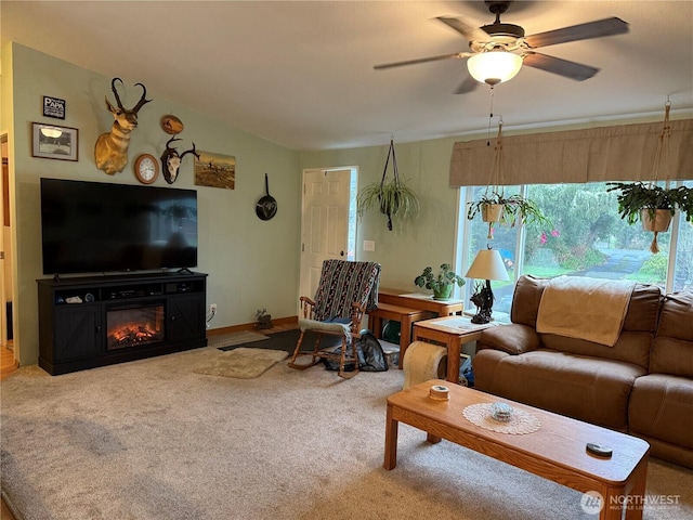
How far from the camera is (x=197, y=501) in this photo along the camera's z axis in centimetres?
220

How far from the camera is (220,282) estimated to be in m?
5.34

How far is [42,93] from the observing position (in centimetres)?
395

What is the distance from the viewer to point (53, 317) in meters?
3.76

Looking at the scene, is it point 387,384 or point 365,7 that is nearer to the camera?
point 365,7

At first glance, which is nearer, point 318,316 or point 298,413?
point 298,413

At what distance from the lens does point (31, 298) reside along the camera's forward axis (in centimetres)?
404

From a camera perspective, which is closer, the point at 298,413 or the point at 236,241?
the point at 298,413

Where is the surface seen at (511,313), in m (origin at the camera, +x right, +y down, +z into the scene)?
(1.36, 0.44, 3.81)

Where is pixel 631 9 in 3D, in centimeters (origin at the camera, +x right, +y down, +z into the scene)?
(137, -121, 223)

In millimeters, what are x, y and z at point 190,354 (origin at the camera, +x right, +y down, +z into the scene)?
(-1532, 927, 4543)

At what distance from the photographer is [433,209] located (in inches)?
188

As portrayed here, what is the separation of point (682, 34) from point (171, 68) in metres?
3.54

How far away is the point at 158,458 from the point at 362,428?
4.04 ft

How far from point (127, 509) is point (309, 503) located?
830mm

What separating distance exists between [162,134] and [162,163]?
29 centimetres

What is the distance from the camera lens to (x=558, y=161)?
383 centimetres

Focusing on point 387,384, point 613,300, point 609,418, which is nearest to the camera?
point 609,418

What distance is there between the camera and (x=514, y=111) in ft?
12.2

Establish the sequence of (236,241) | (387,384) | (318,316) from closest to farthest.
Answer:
1. (387,384)
2. (318,316)
3. (236,241)

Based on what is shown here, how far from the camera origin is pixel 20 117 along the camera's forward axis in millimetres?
3850

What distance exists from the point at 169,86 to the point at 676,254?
445cm

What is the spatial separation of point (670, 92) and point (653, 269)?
128cm
